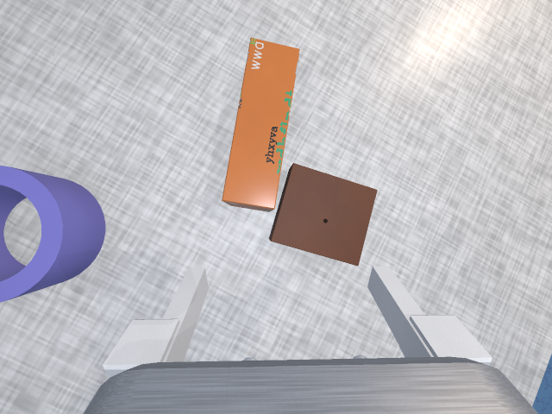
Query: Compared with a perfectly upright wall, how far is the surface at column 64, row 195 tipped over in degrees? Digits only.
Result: 0
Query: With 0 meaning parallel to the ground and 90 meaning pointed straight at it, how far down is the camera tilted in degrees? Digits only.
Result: 83
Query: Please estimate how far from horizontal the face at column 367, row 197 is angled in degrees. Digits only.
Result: 0
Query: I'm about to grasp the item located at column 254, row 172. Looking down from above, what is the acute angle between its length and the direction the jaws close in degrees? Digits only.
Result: 81
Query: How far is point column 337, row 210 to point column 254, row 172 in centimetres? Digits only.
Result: 9.6
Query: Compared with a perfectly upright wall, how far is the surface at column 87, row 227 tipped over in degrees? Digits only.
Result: 0
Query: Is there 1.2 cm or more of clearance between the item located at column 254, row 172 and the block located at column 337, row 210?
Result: nope
